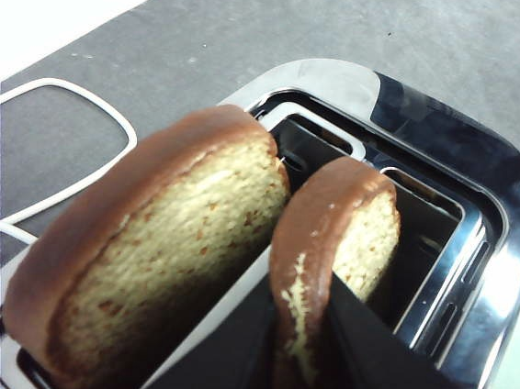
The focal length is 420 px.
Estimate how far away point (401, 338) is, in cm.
13.9
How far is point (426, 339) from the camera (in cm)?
14.0
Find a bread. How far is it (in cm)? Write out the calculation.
Location: (121, 276)
Edges: (41, 364), (258, 125)
Apparent size = sqrt((258 - 41)^2 + (364 - 125)^2) = 323 px
Physical size ≈ 9.7 cm
Distance from the camera = focal length * physical size / apparent size = 420 * 9.7 / 323 = 12.6 cm
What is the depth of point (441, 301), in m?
0.15
